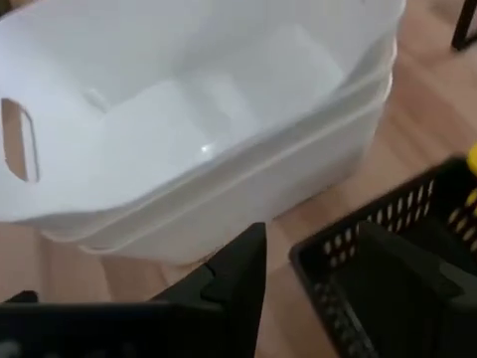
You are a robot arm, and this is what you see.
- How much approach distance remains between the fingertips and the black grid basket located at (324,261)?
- Roughly 3 inches
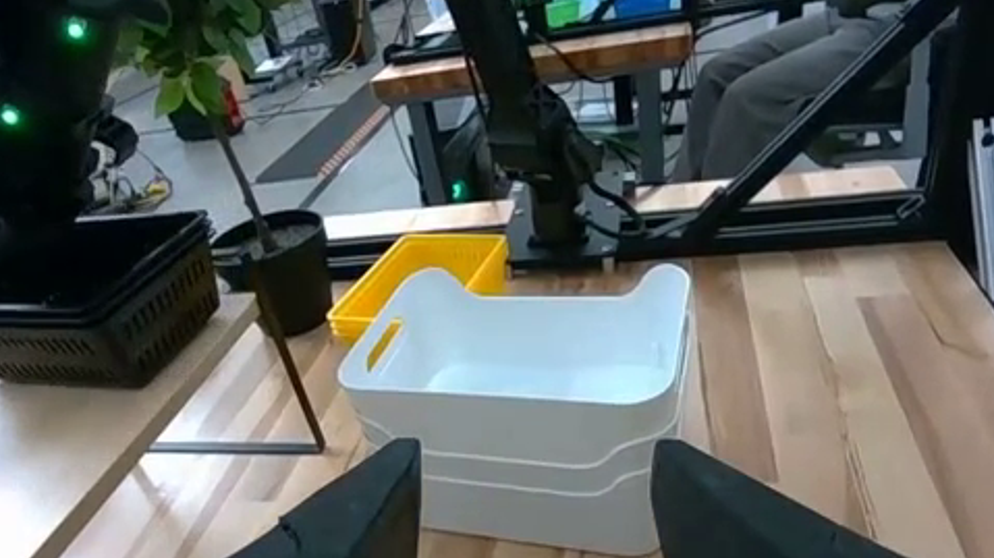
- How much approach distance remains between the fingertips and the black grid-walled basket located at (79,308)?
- Roughly 9 inches
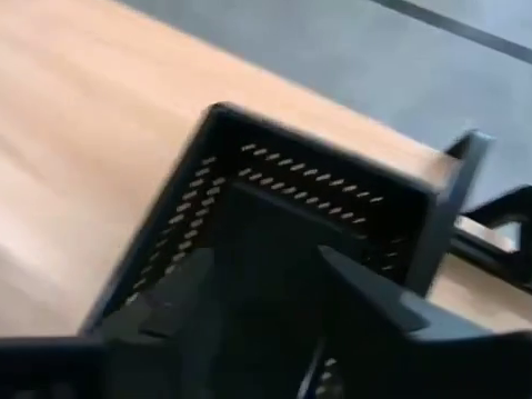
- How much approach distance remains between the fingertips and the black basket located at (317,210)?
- Roughly 4 inches
